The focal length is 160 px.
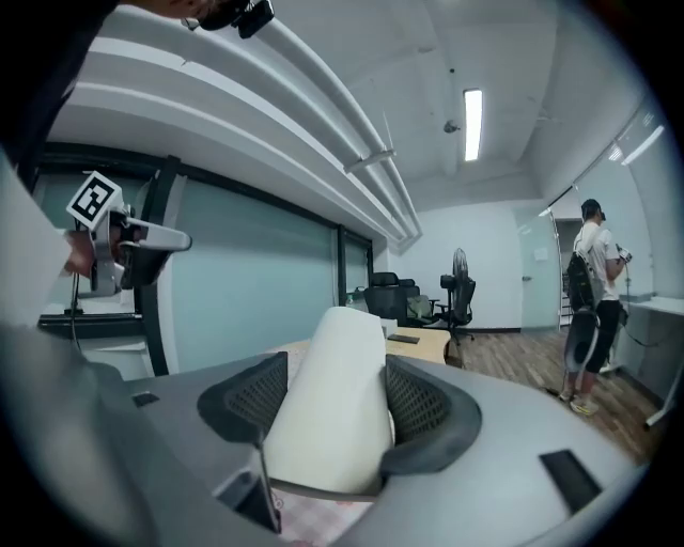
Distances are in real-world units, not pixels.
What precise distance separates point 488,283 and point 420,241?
146.5 cm

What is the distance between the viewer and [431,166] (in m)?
2.459

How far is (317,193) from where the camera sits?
1.156 meters

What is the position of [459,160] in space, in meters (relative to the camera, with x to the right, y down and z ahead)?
(2.220, -2.141, 2.226)

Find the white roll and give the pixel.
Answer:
(333, 406)

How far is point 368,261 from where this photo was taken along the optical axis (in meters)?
2.475

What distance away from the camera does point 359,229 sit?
6.599ft

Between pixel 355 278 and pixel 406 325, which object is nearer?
pixel 406 325

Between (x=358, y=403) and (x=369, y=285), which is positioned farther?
(x=369, y=285)

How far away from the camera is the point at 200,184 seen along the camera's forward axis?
28.84 inches

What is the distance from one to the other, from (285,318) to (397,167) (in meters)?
3.070

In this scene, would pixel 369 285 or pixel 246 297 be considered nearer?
pixel 246 297

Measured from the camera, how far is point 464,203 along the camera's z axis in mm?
2423

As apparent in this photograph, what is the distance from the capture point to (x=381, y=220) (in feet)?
7.247

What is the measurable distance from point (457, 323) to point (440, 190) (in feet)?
8.146

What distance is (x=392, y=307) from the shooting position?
174.3 cm

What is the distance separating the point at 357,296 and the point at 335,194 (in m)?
1.323

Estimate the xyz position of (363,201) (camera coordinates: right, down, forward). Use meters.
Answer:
(0.259, -0.811, 1.669)
